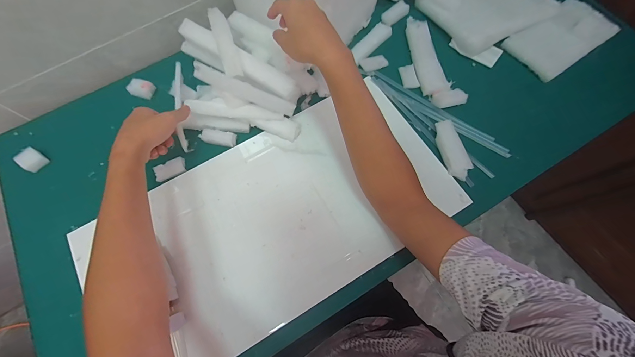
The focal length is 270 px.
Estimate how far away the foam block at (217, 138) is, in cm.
48.5
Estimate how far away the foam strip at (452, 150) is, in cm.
46.6
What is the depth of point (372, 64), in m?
0.544
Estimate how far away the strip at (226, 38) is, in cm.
45.9
